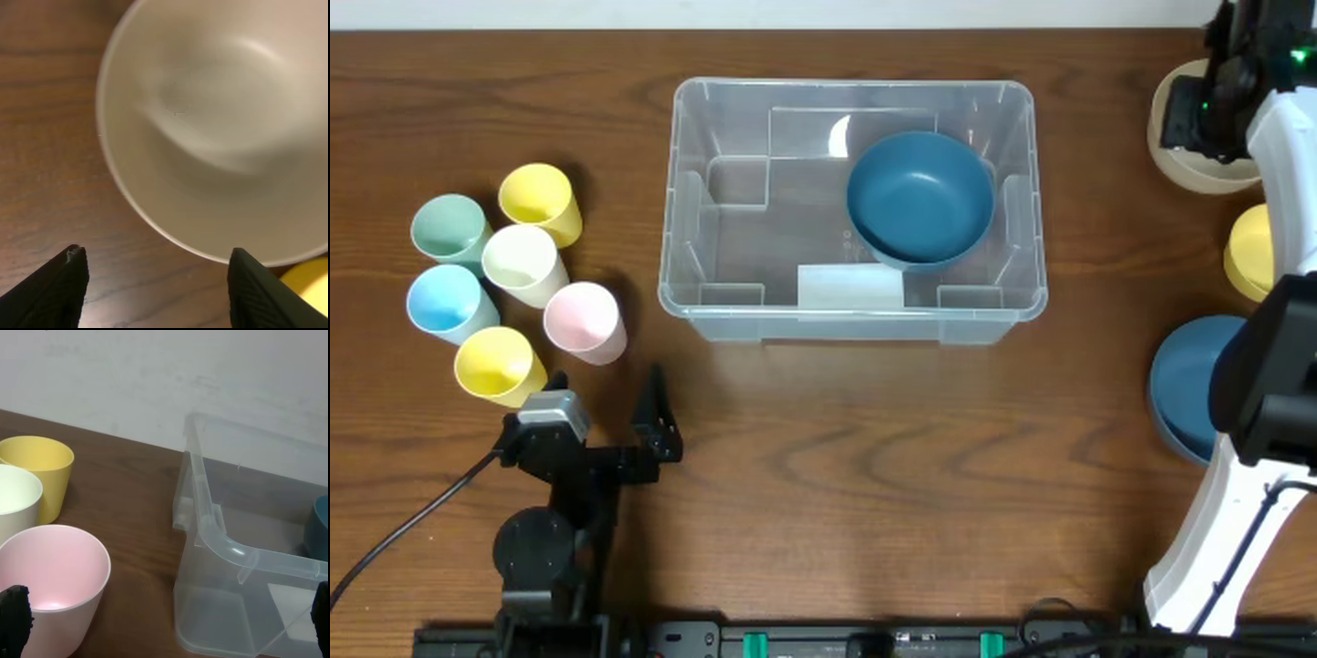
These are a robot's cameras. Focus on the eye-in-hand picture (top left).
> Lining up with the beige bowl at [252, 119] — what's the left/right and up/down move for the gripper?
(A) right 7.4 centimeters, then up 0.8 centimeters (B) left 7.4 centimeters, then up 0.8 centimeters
A
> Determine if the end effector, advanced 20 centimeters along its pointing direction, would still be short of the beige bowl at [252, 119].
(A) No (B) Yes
A
